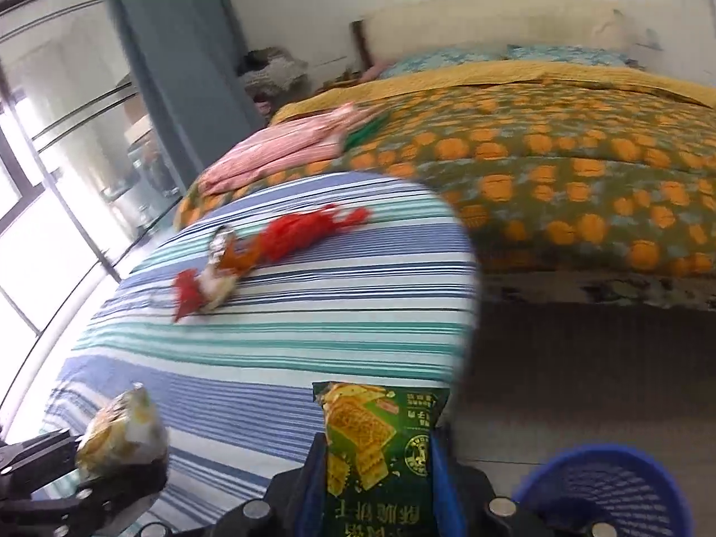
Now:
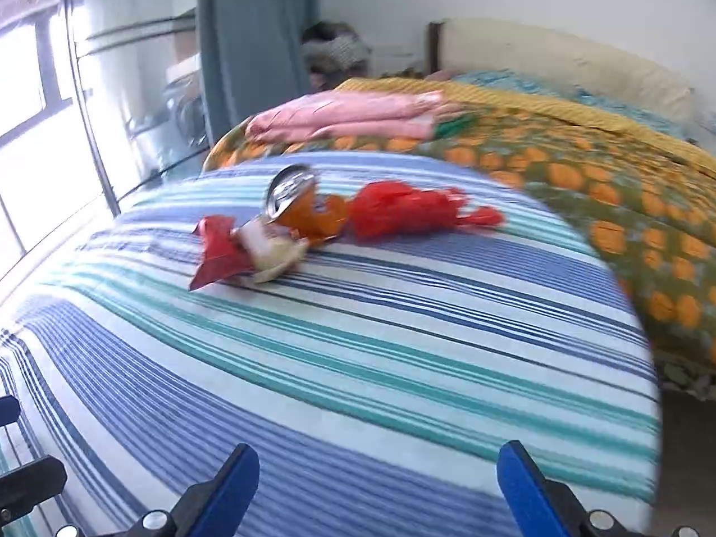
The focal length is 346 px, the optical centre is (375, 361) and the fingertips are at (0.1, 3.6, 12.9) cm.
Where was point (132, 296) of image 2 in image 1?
[144, 338]
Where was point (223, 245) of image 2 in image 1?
[189, 291]
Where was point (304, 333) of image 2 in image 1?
[238, 330]
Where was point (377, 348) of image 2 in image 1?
[275, 328]
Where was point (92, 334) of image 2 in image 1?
[122, 369]
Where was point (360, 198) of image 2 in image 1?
[266, 234]
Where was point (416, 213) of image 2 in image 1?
[302, 233]
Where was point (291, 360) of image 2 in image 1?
[231, 347]
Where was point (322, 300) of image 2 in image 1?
[247, 309]
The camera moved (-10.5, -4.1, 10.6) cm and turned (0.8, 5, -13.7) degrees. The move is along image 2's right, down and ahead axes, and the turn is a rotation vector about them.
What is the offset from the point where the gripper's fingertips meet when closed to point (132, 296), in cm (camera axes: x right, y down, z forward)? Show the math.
Match in image 1: (144, 338)
Lens distortion: too large to triangulate
Depth ≈ 23.4 cm
Right of the camera ≈ -20.3 cm
Down from the camera ≈ -5.4 cm
Offset = (right, down, depth) - fingertips = (-20.3, -5.4, 23.4) - (0.1, 3.6, 12.9) = (-20.4, -9.0, 10.5) cm
Between the fingers? no
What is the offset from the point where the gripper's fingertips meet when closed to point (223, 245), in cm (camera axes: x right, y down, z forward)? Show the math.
Match in image 1: (189, 291)
Lens distortion: too large to triangulate
Depth ≈ 21.0 cm
Right of the camera ≈ -10.4 cm
Down from the camera ≈ -7.9 cm
Offset = (right, down, depth) - fingertips = (-10.4, -7.9, 21.0) - (0.1, 3.6, 12.9) = (-10.5, -11.5, 8.1) cm
Between the fingers? no
